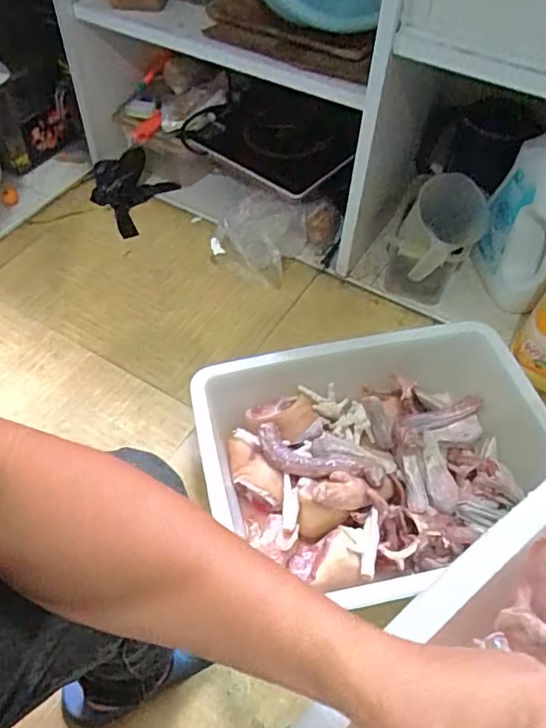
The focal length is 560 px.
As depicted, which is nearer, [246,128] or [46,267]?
[246,128]

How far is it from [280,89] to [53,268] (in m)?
0.601

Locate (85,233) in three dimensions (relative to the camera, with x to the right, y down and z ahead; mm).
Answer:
(-412, -285, 1224)

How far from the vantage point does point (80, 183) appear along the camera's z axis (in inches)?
48.48

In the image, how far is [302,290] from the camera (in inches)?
44.10

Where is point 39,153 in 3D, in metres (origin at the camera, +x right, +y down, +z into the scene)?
(-0.515, -0.464, 1.232)

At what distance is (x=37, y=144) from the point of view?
1.215 m

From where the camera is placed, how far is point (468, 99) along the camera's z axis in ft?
2.945

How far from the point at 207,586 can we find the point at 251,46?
32.70 inches

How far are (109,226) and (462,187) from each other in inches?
28.82

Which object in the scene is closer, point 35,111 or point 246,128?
point 246,128

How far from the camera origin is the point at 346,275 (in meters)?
1.125

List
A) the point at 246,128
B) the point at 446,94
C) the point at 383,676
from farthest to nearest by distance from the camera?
the point at 246,128 > the point at 446,94 > the point at 383,676

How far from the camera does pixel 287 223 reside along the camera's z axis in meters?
1.094

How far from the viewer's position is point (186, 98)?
1.071m

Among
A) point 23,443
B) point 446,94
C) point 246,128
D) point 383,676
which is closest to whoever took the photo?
point 383,676

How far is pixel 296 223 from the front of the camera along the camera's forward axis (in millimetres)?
1092

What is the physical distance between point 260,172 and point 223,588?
934mm

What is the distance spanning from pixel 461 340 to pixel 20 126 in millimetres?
972

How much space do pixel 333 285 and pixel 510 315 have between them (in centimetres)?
33.5

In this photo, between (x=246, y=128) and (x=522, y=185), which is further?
(x=246, y=128)

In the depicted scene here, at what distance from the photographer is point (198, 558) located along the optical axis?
0.962 feet

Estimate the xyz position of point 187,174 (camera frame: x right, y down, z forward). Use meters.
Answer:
(-0.180, -0.398, 1.190)
